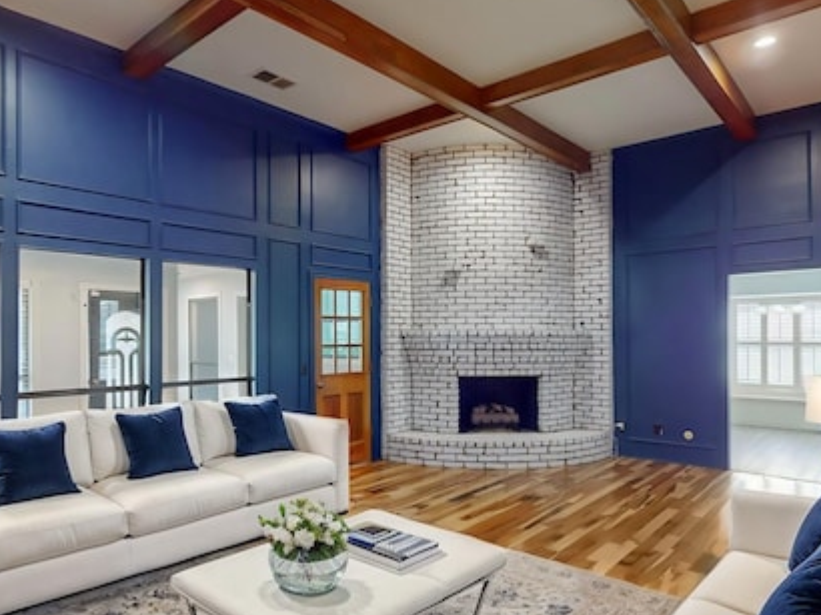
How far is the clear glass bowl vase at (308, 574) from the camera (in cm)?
213.9
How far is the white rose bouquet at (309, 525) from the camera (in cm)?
215.6
